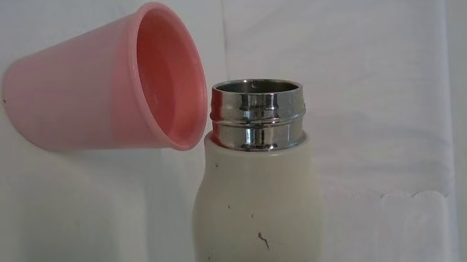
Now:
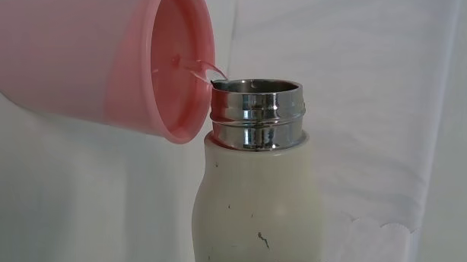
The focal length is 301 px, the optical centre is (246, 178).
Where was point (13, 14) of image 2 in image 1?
[25, 72]
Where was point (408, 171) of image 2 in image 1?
[427, 135]
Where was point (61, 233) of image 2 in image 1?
[102, 254]
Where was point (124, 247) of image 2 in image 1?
[162, 260]
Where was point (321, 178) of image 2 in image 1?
[340, 161]
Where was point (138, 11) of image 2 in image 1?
[121, 44]
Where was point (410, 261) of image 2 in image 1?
[450, 226]
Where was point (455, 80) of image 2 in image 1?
[458, 33]
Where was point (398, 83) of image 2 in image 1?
[397, 51]
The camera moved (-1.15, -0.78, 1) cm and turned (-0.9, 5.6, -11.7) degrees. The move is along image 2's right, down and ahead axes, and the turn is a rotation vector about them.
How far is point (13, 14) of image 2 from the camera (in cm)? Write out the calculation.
Match in image 1: (25, 72)
Lens distortion: small
Corrected for the turn = (25, 72) rotated by (0.9, -5.6, 11.7) degrees = (4, 9)
Shift in x = 4 - 13 = -9 px, too small to triangulate
Estimated depth ~ 11.6 cm
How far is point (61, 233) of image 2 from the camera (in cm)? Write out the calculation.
Match in image 1: (102, 254)
Lens distortion: small
Corrected for the turn = (102, 254) rotated by (0.9, -5.6, 11.7) degrees = (52, 218)
Shift in y = 218 - 233 = -15 px
Pixels from centre = 218 - 178 = 40 px
Depth = (focal length * move down - pixels from centre * move ahead) / shift = (301 * (-0.78) - 40 * 1) / (-15) = (-234.78 - 40) / (-15) = -274.78 / (-15) = 18.3 cm
